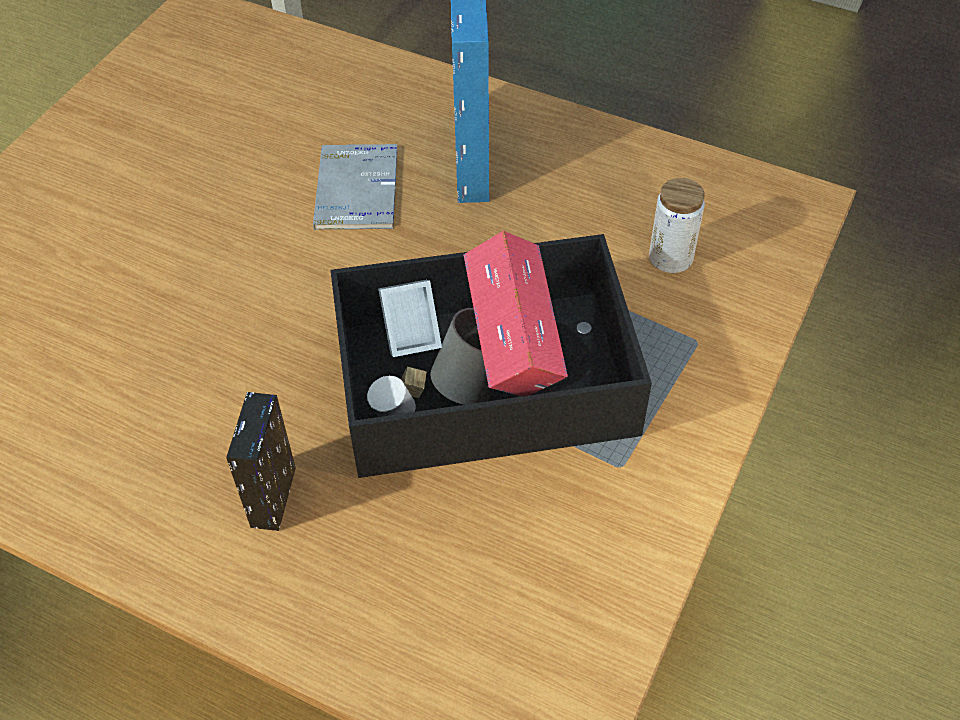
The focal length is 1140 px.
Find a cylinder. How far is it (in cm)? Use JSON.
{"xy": [390, 397], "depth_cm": 147.8}
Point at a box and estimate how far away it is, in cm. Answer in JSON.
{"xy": [261, 461], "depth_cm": 132.7}
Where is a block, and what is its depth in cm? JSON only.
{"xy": [414, 381], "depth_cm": 152.9}
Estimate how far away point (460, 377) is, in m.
1.494
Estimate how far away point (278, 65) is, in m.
2.000
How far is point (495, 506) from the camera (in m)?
1.460
